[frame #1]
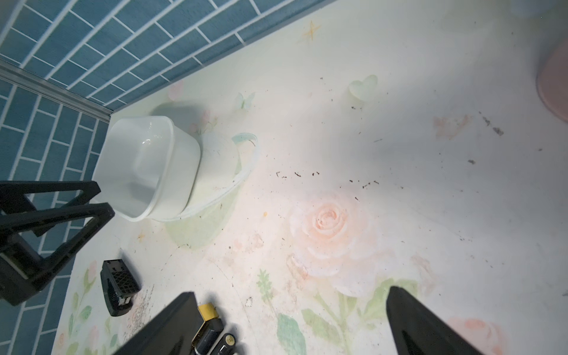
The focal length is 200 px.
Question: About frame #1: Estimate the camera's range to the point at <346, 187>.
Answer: 23.6 cm

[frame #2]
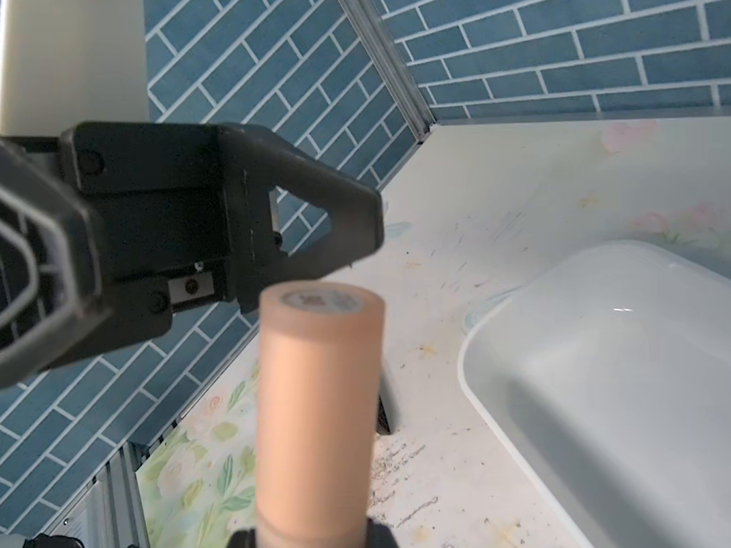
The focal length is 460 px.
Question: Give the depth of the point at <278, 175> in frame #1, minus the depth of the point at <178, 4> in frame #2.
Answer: -32.3 cm

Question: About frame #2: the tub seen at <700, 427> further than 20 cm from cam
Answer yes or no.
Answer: yes

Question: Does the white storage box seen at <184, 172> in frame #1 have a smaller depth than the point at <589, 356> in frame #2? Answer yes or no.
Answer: yes

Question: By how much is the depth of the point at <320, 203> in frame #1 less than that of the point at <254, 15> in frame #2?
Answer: 42.1 cm

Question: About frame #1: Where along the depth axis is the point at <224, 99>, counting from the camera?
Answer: 38.7 cm

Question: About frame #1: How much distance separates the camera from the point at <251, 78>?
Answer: 36.4 cm

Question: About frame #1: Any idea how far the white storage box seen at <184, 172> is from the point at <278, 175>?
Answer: 17.1 cm

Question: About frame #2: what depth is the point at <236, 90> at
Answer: 67.6 cm

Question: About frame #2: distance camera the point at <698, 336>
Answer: 37.4 cm

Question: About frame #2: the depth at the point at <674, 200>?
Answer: 46.9 cm

